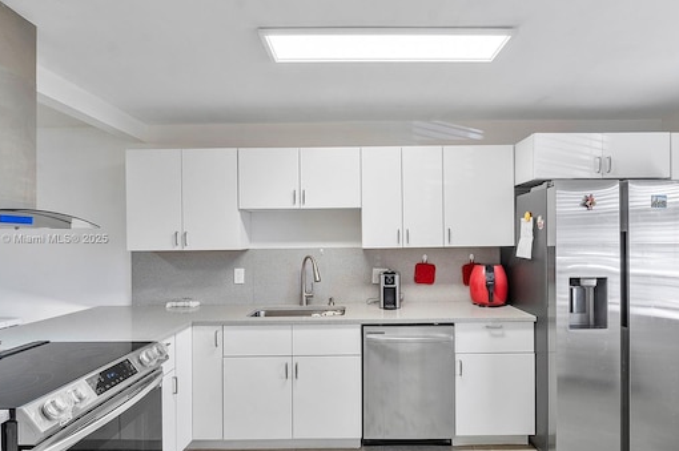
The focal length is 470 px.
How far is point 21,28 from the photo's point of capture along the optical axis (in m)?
2.15

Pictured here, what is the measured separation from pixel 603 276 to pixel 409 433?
5.39 feet

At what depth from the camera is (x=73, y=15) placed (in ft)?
6.99

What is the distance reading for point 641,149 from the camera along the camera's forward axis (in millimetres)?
3120

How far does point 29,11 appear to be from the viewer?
6.90ft

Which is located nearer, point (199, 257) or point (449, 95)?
point (449, 95)

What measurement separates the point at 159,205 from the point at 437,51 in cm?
234

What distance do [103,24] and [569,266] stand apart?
9.25 ft

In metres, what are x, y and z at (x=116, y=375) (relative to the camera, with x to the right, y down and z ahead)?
(-0.95, 0.64, 2.05)

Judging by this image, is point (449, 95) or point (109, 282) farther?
point (109, 282)

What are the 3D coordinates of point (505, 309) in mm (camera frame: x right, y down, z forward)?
(1227, 620, 3422)

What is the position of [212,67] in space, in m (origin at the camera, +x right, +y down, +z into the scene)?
(-0.71, -0.89, 2.72)

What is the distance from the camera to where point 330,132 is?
4.00 m

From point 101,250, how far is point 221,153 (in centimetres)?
136

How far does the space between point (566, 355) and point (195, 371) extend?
2.44 m

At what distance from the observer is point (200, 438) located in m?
3.23

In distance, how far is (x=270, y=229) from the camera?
3971mm

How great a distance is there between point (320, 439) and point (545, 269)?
1904 millimetres

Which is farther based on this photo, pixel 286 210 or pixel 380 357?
pixel 286 210

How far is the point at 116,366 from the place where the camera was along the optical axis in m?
2.08

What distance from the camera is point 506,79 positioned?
288 centimetres
